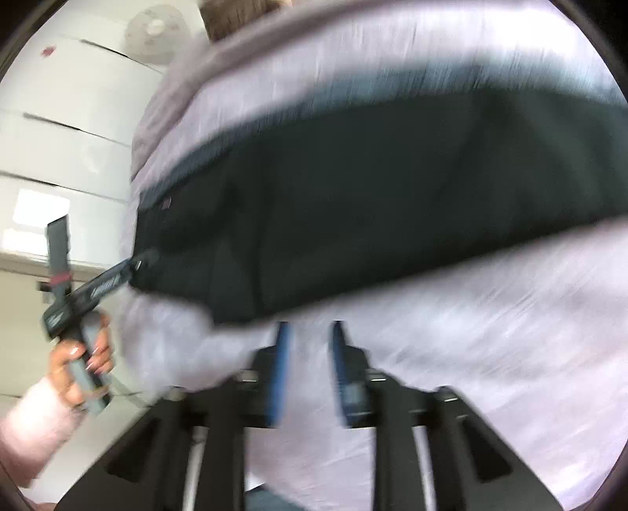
Query: What's the as-the-crow-flies distance from pixel (263, 424) to pixel (511, 331)? Measure in centimetres.
Result: Straight line: 17 centimetres.
Query: What distance is pixel (393, 120) from the camera at? Measure in centimetres.
Result: It's 14 centimetres away.
Query: If I'm looking through this camera, how far away is pixel (511, 331)? Measure in centimetres.
Result: 12 centimetres, roughly.
Query: So how far away from us is pixel (429, 259) in this picture? Measure in centimetres.
Result: It's about 14 centimetres away.
